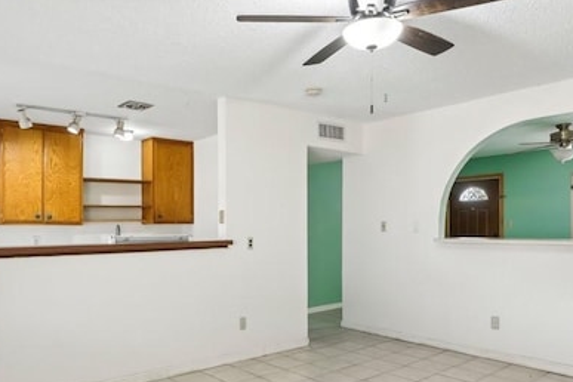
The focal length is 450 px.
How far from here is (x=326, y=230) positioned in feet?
21.9

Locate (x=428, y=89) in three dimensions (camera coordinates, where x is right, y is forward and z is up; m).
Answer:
(1.20, 4.12, 0.85)

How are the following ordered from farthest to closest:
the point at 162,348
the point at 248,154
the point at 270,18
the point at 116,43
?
the point at 248,154 → the point at 162,348 → the point at 116,43 → the point at 270,18

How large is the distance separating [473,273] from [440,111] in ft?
5.36

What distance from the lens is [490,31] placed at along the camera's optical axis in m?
2.93

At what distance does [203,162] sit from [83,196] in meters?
1.60

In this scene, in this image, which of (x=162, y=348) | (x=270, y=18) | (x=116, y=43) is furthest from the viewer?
(x=162, y=348)

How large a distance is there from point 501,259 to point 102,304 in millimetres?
3558

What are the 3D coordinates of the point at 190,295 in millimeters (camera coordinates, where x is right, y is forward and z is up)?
(-848, 3815, -916)

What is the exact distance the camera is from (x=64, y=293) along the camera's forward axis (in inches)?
122

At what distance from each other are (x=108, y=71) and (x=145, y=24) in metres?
0.93

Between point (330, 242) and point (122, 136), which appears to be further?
point (330, 242)

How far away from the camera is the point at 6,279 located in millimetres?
2875

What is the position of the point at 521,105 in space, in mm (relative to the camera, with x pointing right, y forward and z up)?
(2018, 4232, 718)

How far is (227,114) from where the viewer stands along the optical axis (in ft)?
13.7

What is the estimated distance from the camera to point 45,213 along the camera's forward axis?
4.82 metres

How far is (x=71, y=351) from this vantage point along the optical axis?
309 centimetres

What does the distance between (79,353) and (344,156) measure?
11.8 ft

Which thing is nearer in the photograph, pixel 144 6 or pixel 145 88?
pixel 144 6

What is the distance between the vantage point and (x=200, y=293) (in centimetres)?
389

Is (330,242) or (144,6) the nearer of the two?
(144,6)

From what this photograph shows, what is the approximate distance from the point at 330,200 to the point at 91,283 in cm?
412

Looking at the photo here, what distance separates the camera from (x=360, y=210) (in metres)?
5.43
